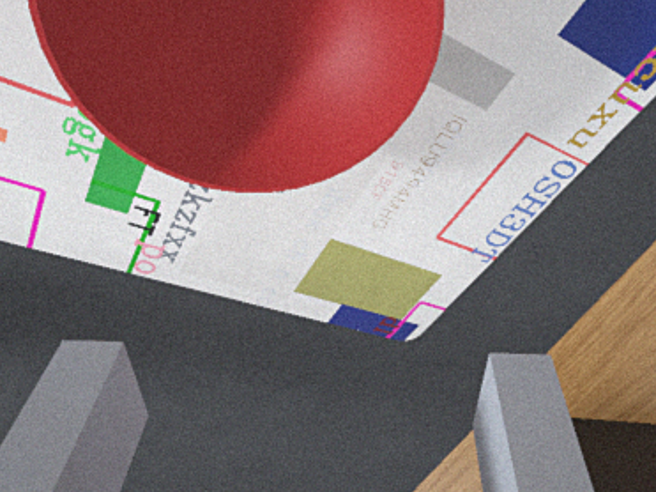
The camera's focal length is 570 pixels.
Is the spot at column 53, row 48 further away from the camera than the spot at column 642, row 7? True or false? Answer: False.
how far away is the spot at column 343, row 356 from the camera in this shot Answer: Approximately 50.6 cm.
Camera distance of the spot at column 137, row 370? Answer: Approximately 49.0 cm.
